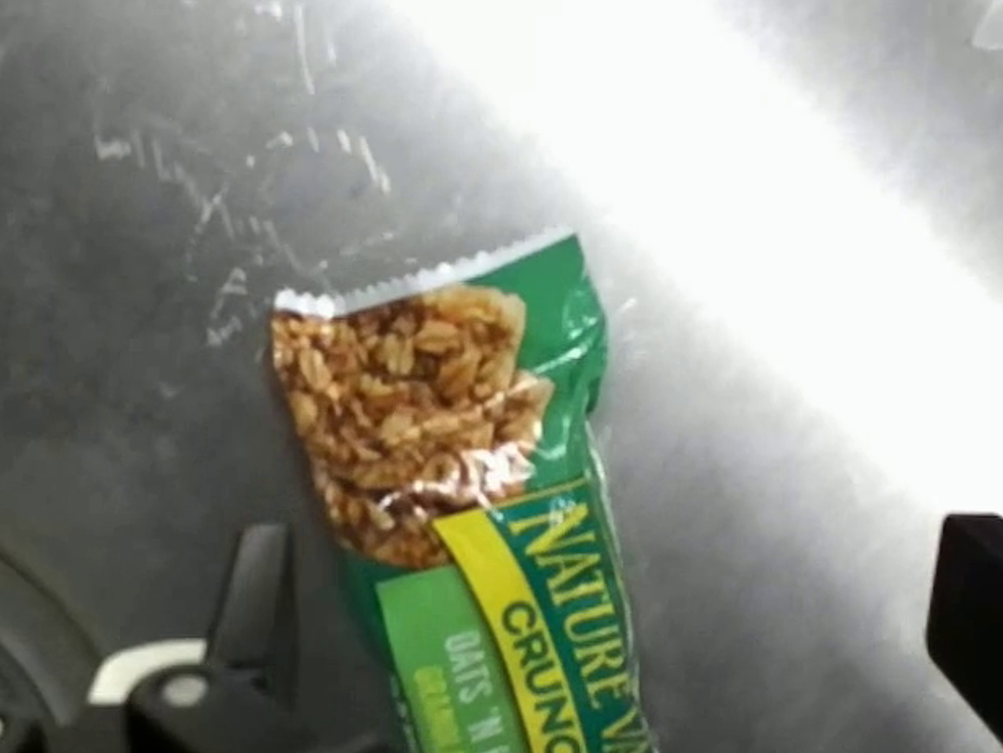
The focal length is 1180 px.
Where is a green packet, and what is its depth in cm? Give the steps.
Location: (440, 365)
Edges: (347, 582), (611, 525)
Span in pixels = sqrt((611 - 347)**2 + (582 - 525)**2) = 270 px
Physical span ~ 4.0 cm
Depth = focal length * physical span / span in pixels = 1180 * 4.0 / 270 = 17.5 cm
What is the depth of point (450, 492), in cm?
17.6
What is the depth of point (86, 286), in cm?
19.3
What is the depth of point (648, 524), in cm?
19.9
